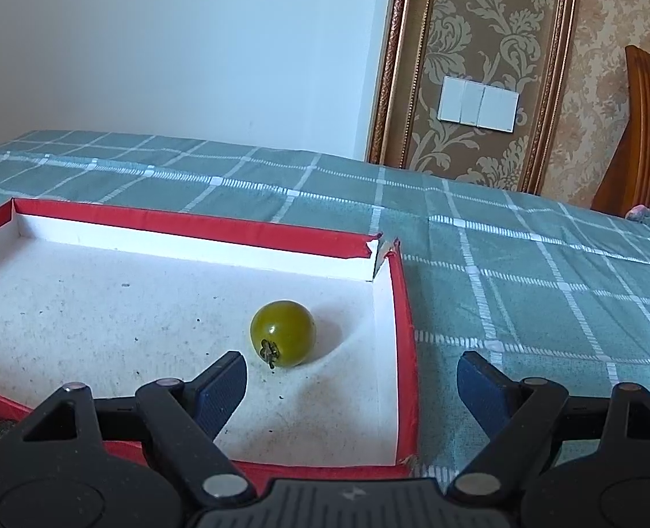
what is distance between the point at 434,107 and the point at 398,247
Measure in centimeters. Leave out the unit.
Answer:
59.0
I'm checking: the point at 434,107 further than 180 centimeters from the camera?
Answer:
No
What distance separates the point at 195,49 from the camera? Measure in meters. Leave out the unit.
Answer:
0.757
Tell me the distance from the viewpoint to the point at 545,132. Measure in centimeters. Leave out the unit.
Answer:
82.7
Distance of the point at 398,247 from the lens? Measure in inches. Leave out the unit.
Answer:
11.4
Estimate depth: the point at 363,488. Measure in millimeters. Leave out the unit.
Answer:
56
